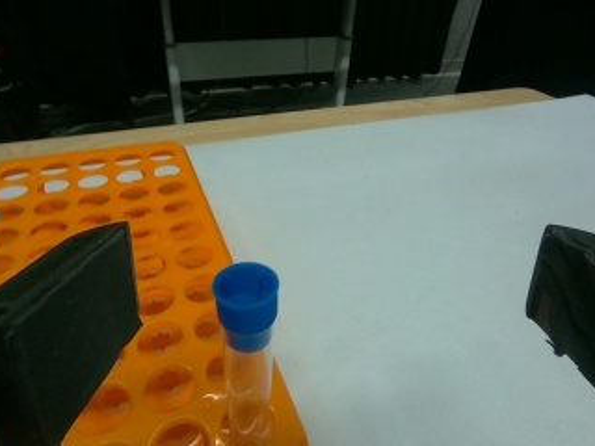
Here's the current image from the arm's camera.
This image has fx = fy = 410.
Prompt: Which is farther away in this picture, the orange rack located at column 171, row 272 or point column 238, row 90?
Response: point column 238, row 90

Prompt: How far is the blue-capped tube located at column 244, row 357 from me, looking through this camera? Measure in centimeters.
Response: 10.8 centimeters

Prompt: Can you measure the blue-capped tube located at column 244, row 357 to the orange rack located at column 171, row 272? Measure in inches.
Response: 3.8 inches

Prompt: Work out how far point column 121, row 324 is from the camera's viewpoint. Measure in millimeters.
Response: 80 millimeters

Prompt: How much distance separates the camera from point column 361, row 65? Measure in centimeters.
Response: 237.5 centimeters

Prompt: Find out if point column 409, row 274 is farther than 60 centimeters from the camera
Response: no

